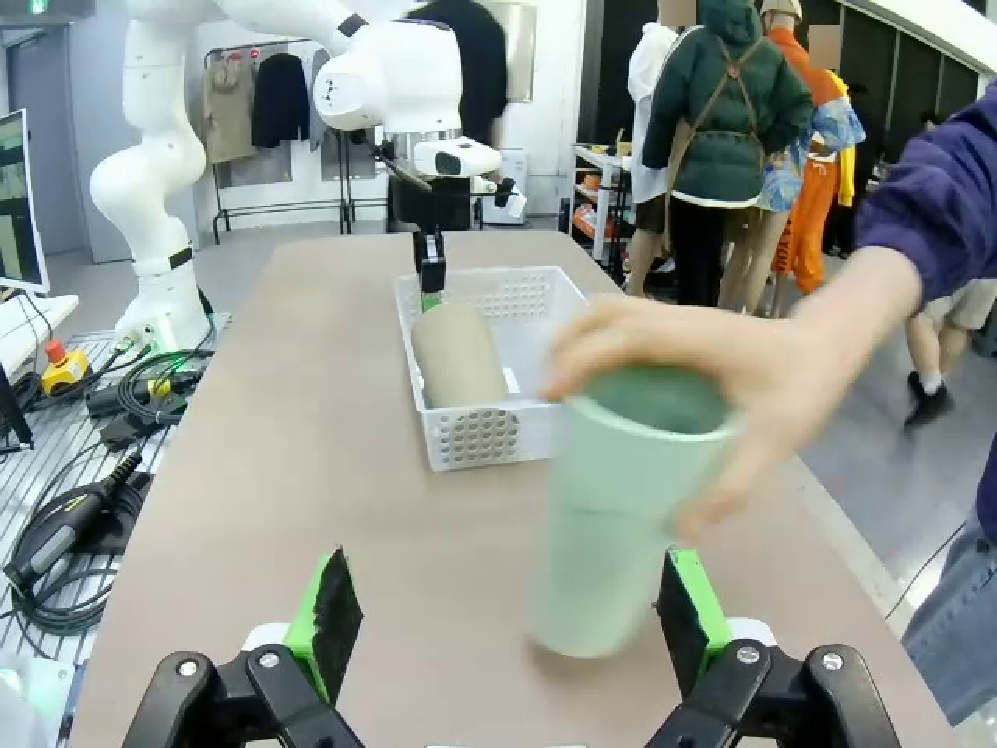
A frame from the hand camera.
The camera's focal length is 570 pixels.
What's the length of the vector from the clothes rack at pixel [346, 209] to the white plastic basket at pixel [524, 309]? 338.3 centimetres
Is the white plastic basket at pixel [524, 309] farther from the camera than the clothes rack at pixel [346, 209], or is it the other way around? The clothes rack
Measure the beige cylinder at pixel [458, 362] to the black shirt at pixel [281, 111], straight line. 362.4 centimetres
